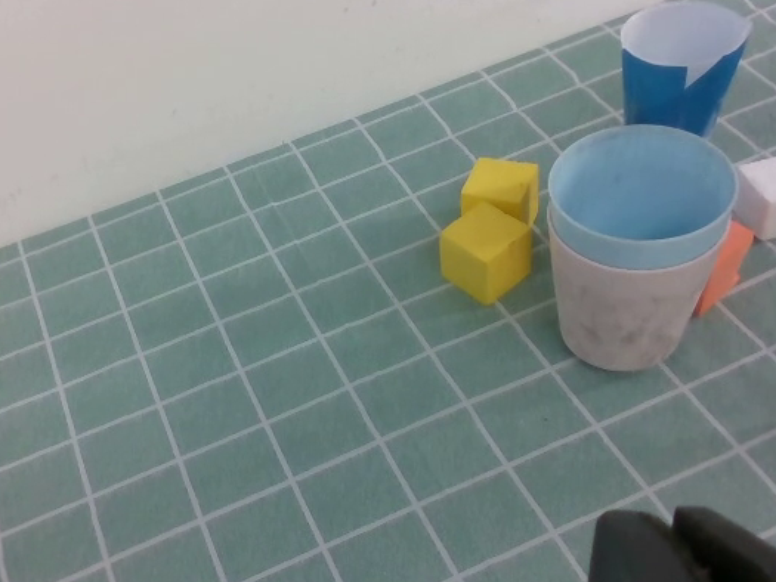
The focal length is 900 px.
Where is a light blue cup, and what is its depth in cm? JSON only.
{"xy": [640, 188], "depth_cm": 42.6}
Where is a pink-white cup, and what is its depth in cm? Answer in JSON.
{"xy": [618, 316], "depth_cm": 40.6}
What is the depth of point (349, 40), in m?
0.60
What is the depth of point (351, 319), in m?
0.51
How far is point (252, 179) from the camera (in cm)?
61.2
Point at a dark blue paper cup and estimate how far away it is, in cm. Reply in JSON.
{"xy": [683, 59], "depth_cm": 42.5}
